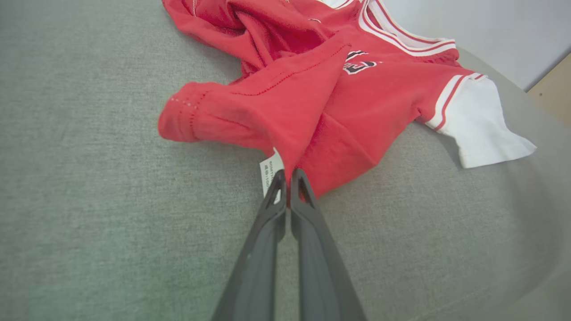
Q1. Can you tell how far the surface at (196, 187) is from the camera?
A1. 12.5 centimetres

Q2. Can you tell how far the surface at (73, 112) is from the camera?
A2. 12.8 centimetres

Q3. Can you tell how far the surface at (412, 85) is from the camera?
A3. 21.6 centimetres

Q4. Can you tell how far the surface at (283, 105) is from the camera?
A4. 12.8 centimetres

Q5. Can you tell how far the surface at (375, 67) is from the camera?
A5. 21.4 centimetres

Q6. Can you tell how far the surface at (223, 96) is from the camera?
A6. 11.3 centimetres

